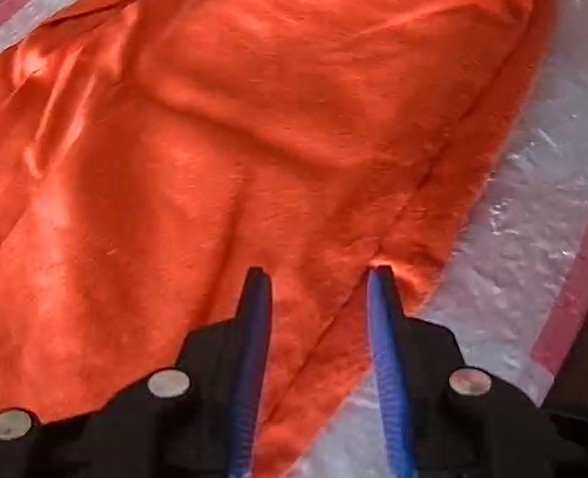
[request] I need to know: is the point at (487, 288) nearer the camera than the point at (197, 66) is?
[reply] Yes.
